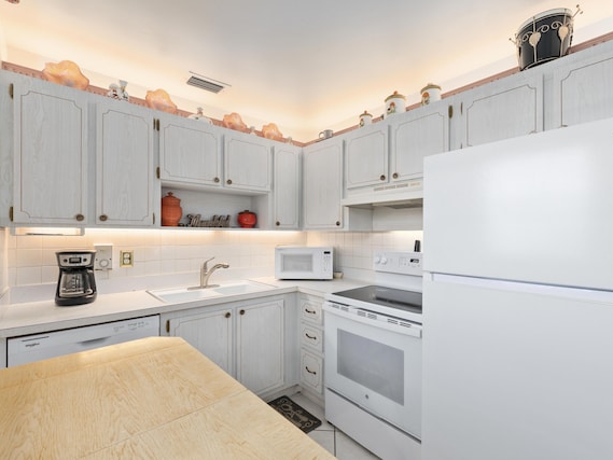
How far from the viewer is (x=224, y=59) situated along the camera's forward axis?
2054 millimetres

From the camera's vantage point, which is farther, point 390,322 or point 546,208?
point 390,322

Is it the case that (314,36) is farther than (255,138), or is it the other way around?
(255,138)

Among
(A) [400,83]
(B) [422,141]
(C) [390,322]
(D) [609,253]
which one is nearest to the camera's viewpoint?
(D) [609,253]

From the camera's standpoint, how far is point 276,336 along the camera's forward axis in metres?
2.28

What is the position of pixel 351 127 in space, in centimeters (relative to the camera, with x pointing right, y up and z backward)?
(46, 102, -293)

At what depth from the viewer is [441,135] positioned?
1812 mm

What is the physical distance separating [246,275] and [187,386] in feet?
6.73

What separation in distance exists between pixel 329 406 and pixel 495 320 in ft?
4.46

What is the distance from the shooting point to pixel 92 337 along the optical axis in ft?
5.19

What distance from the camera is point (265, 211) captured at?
8.76 feet

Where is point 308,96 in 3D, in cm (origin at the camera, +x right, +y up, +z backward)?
(2, 117, -259)

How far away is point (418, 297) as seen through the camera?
6.27ft

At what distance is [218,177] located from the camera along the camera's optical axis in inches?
92.1

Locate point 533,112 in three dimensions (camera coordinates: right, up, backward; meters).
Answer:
(1.16, 0.60, -1.45)

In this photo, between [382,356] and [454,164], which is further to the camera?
[382,356]

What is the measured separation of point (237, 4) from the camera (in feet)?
5.10

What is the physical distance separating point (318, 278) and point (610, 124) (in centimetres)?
207

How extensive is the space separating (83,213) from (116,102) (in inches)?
28.3

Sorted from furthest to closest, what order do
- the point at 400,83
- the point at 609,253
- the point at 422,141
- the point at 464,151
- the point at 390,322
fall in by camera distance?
1. the point at 400,83
2. the point at 422,141
3. the point at 390,322
4. the point at 464,151
5. the point at 609,253

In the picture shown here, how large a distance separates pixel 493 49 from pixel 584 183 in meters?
1.44

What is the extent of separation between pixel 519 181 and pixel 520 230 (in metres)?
0.18

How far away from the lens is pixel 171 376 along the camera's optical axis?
2.58 feet
